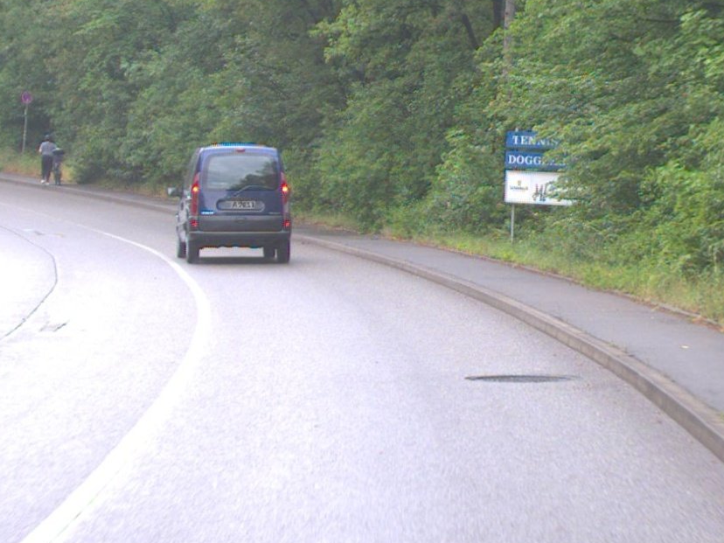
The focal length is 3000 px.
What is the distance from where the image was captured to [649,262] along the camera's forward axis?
36561mm

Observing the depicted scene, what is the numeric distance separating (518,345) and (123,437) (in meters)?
9.15

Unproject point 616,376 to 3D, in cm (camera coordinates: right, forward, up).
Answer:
(186, 2184, -76)

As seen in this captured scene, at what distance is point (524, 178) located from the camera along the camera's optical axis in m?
51.0

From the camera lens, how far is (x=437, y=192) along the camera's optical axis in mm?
55698

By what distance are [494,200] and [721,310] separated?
2371 centimetres

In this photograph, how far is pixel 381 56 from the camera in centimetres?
5895

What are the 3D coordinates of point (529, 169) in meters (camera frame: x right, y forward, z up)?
(2.96, 52.94, 1.79)

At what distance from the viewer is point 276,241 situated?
45928mm

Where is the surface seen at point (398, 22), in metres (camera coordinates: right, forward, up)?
(0.70, 58.04, 4.81)

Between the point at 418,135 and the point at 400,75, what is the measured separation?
121 inches

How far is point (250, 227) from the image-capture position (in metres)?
45.6

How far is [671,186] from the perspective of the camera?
39299mm

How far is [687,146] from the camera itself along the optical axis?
35.0 metres

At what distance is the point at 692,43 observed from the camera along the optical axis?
3924 centimetres

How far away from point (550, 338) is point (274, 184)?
19.4 m
